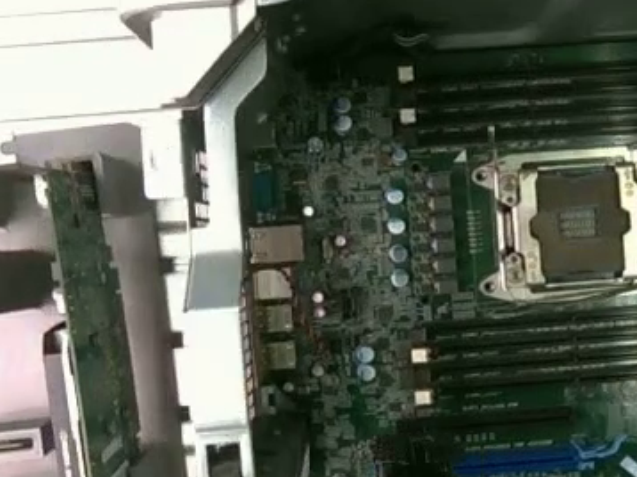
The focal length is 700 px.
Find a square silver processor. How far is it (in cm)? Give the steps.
Location: (577, 209)
Edge pixels: (571, 149), (581, 297)
Size in the image = sqrt((581 - 571)^2 + (297 - 149)^2) = 148 px
Physical size ≈ 7.5 cm
Depth = focal length * physical size / size in the image = 700 * 7.5 / 148 = 35.5 cm
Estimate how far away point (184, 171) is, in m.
0.22
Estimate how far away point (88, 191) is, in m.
0.32
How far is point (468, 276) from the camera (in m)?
0.36
